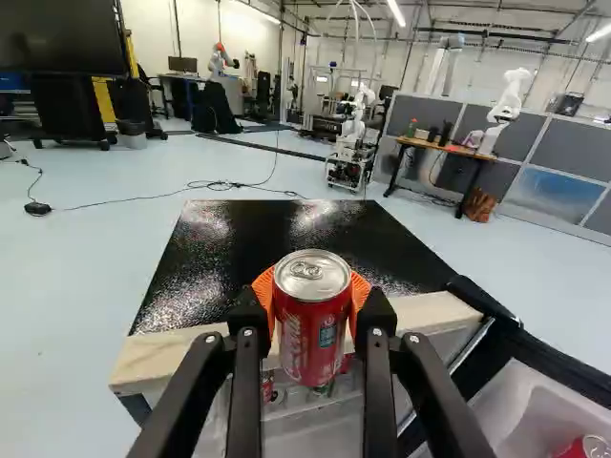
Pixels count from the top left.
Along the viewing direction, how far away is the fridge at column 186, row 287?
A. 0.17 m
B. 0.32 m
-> B
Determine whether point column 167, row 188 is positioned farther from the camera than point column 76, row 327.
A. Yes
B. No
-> A
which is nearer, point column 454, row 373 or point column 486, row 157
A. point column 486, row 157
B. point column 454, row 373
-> B
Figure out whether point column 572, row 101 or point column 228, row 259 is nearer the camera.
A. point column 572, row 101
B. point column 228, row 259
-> B
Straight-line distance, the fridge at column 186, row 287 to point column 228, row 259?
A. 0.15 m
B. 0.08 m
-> B
